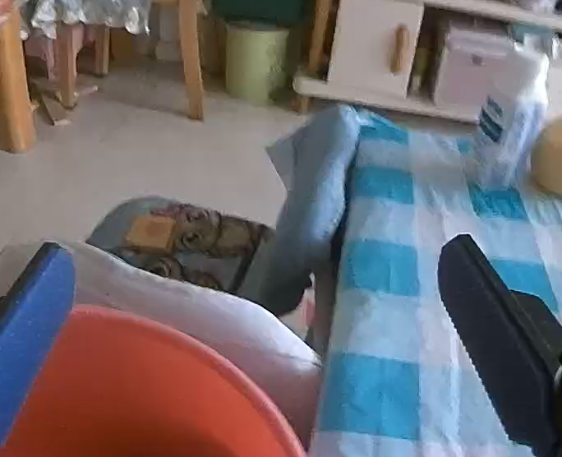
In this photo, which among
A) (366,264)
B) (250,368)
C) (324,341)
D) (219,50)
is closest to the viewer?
(250,368)

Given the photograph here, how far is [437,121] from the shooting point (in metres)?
1.45

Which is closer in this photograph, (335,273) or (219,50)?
(335,273)

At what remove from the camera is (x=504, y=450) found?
0.788 feet

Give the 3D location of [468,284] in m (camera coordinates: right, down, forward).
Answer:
(0.039, 0.013, 0.101)

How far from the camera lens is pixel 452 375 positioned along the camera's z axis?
283 millimetres

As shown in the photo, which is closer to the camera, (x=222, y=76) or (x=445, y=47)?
(x=445, y=47)

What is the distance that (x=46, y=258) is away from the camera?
103mm

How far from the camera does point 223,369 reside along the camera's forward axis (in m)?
0.21

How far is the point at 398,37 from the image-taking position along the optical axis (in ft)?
4.30

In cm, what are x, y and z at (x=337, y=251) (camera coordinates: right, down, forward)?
(4.3, 1.8, 38.8)

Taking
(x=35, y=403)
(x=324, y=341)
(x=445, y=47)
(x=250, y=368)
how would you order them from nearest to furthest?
1. (x=35, y=403)
2. (x=250, y=368)
3. (x=324, y=341)
4. (x=445, y=47)

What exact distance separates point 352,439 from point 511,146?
301mm

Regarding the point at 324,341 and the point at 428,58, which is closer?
the point at 324,341

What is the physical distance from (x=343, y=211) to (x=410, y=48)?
3.558 feet

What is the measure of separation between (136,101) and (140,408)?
1.38 meters

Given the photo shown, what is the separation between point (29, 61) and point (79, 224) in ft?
2.59

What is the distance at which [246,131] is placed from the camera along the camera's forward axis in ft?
4.60

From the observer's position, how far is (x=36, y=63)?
1.46m

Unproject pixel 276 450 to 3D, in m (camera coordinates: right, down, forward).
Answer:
(-0.001, 0.091, 0.191)

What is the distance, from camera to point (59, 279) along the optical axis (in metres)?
0.11

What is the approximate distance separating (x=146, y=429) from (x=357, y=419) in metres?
0.11

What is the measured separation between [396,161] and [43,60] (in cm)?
139.9
